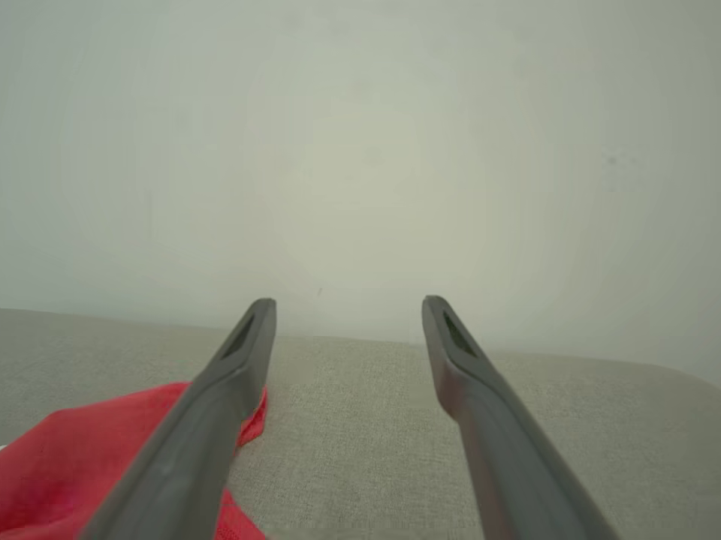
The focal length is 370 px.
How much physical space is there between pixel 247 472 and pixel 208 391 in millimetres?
209

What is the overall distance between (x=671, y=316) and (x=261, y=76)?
64.1cm

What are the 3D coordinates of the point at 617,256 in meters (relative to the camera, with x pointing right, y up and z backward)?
(0.341, 0.018, -0.481)

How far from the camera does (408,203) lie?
51.1 cm

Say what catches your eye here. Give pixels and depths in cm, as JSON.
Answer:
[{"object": "garment", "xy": [67, 465], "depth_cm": 19.1}]

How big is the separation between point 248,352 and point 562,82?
497mm

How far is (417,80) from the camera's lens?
1.525 feet

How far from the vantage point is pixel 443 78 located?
1.504 feet

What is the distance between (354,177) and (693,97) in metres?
0.407

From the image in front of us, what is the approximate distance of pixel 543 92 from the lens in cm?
44.3

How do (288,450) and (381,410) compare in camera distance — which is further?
(381,410)

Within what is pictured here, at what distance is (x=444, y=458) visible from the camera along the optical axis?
25.7 cm

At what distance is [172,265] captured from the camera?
606mm

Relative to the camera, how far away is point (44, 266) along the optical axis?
65.5cm

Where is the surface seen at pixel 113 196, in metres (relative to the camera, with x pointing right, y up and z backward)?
(-0.391, 0.117, -0.587)

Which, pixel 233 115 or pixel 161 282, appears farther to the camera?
pixel 161 282

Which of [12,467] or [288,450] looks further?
[288,450]

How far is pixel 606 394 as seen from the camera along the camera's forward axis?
0.338m
